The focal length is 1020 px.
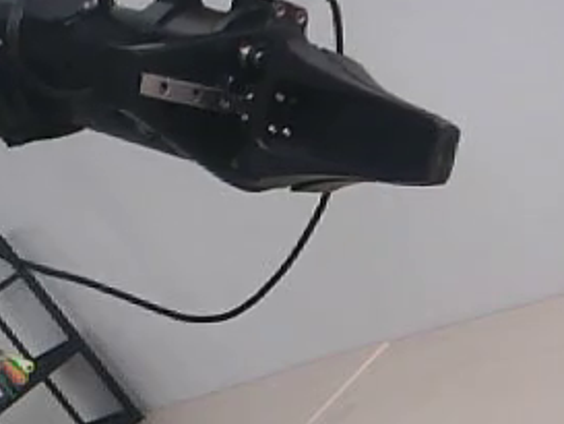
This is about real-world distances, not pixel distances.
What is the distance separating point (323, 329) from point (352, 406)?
195 millimetres

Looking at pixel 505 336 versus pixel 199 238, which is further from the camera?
pixel 199 238

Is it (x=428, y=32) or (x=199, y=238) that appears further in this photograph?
(x=199, y=238)

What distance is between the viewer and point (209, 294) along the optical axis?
1.365 meters

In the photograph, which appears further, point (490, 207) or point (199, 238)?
point (199, 238)

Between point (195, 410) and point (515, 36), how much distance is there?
841 mm

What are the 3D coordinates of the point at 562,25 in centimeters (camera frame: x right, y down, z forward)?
(22.2, -14.6, 80.6)

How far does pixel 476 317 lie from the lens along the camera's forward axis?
104.8cm

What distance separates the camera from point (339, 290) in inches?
46.33

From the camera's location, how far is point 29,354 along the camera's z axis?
176.6 centimetres

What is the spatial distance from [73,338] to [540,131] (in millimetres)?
1056

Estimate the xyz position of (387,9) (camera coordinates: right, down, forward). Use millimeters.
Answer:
(93, -178, 908)

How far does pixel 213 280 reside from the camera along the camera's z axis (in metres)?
1.339

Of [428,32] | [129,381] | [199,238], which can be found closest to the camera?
[428,32]

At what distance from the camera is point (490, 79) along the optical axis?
2.873ft

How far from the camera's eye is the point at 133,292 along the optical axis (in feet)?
4.879

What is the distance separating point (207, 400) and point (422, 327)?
49.3 cm

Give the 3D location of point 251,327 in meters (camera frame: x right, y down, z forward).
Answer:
(-0.041, 0.154, 1.345)

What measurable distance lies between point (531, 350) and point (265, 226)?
1.351ft

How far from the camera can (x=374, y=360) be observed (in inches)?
45.41

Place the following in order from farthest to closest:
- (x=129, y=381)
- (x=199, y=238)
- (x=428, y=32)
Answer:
(x=129, y=381), (x=199, y=238), (x=428, y=32)

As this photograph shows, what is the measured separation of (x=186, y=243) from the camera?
1.330m

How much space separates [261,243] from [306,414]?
21.9 cm
